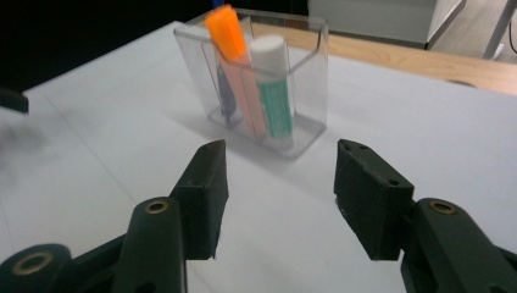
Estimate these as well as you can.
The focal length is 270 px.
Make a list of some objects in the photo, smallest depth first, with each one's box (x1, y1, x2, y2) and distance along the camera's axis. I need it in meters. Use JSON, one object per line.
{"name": "white and green glue stick", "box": [249, 34, 293, 142], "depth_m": 0.195}
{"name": "clear plastic container", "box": [174, 9, 328, 157], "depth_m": 0.201}
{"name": "orange marker", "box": [205, 5, 266, 138], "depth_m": 0.207}
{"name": "blue pen", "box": [212, 0, 237, 125], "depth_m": 0.248}

